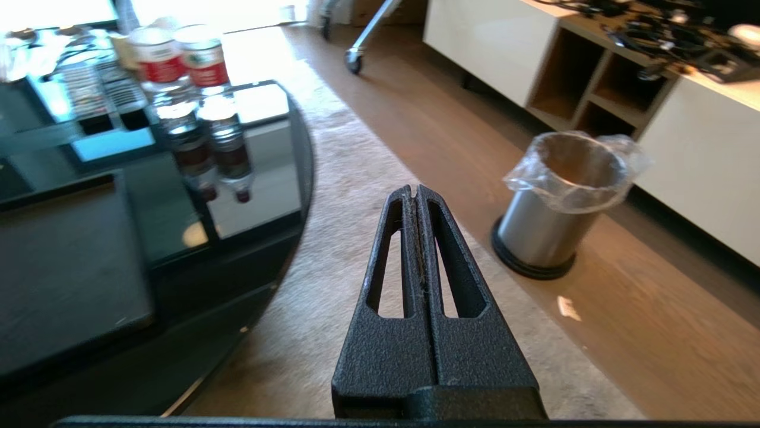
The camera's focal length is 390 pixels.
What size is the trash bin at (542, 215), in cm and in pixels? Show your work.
True size ~ 37.5 cm
Edges: (506, 264), (603, 137)
Apparent size = sqrt((603 - 506)**2 + (264 - 137)**2) = 160 px
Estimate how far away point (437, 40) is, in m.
1.61
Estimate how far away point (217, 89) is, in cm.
56.5
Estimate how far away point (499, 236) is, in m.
1.04
